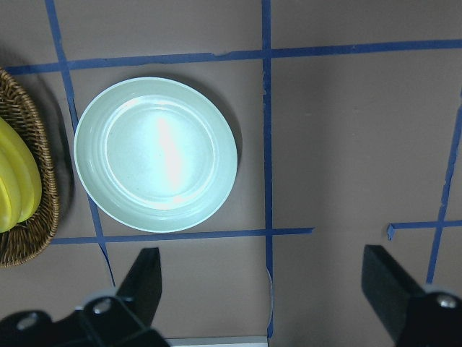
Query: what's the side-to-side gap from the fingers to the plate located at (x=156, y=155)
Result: 11.9 centimetres left.
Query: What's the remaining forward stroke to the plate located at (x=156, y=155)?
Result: Around 27.2 centimetres.
